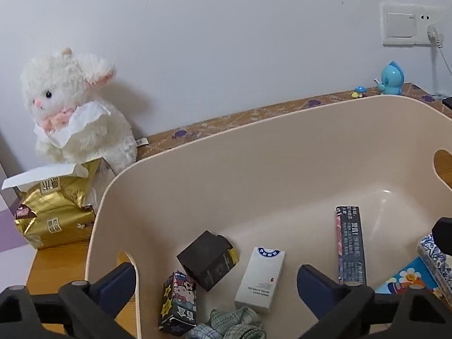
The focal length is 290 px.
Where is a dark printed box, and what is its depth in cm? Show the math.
Position in the image: (178, 310)
Opposite edges: (162, 301), (196, 306)
Apparent size = √((196 - 162)² + (306 - 301)²) = 34 px
Real size ≈ 2.8 cm
Depth = focal length · real size / apparent size = 290 · 2.8 / 34 = 23.9 cm
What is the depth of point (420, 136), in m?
0.232
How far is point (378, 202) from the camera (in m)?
0.289
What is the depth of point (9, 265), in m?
0.540
